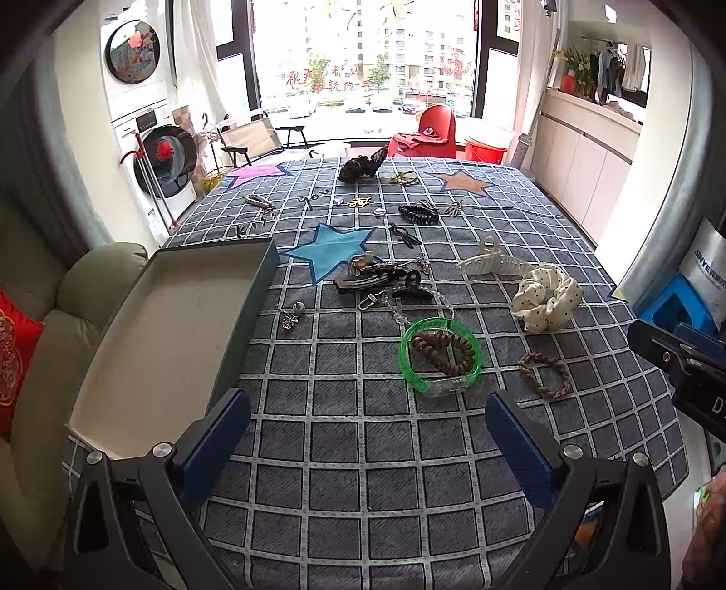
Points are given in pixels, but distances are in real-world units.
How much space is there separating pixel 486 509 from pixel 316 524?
0.127 metres

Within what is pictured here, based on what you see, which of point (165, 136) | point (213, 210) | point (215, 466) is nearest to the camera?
point (215, 466)

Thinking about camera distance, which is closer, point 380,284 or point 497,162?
point 380,284

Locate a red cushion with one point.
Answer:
(14, 359)

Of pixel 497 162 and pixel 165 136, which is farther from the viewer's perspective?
pixel 497 162

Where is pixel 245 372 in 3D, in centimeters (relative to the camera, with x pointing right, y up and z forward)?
(-11.4, -5.8, 24.3)

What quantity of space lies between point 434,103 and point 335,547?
7.980 feet

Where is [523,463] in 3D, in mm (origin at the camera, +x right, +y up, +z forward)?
(52, -50, 72)

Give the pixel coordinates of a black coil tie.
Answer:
[419,214]

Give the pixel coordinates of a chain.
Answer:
(409, 302)

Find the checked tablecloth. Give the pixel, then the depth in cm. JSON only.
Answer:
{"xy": [363, 454], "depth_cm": 19.4}

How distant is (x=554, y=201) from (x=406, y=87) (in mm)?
1394

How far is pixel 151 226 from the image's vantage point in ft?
3.478

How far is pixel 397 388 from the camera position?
231 mm

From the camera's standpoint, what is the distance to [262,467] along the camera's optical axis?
0.608 ft

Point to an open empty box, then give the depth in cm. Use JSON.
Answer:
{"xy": [150, 345], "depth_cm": 25.6}

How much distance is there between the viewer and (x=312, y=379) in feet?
0.786

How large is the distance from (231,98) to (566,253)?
229.3cm

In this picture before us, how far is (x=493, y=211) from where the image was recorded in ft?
1.419

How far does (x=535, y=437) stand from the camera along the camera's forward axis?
0.071 m

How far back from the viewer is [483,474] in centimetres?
17.7

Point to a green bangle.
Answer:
(439, 356)

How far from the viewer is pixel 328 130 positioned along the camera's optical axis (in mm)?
1887
